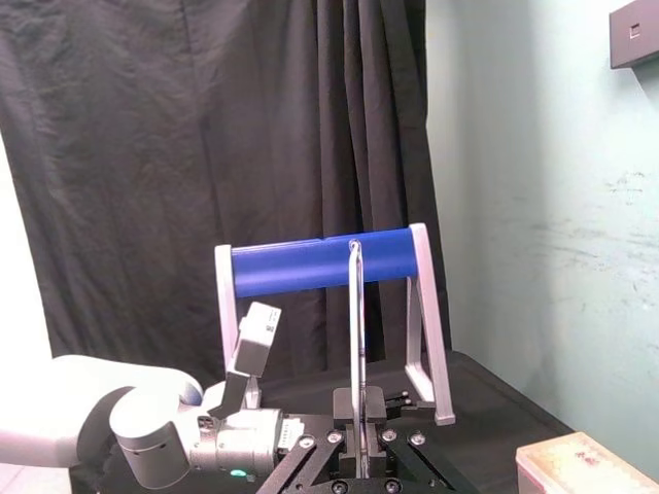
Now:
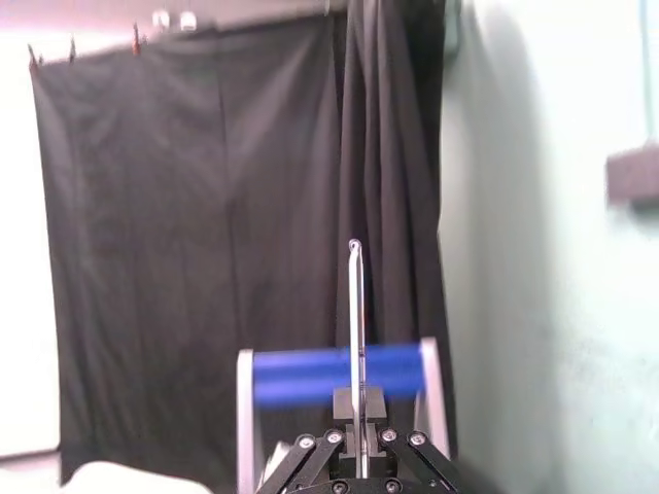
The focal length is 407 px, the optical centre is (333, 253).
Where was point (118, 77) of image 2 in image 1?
out of view
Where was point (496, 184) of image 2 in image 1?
[487, 76]
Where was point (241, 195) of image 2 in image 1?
[213, 108]
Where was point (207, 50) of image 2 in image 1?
out of view
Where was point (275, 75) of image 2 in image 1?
out of view
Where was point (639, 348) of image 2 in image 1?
[636, 226]
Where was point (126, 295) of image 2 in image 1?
[102, 225]
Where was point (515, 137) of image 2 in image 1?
[507, 17]
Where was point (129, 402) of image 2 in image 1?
[120, 333]
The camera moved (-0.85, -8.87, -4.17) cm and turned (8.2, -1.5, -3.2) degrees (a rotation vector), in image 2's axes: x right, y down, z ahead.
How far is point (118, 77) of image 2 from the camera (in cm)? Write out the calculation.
Same point in image 1: out of view, so can't triangulate
Depth ≈ 138.5 cm
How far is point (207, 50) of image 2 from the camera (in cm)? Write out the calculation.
Same point in image 1: out of view, so can't triangulate
Depth ≈ 134.2 cm
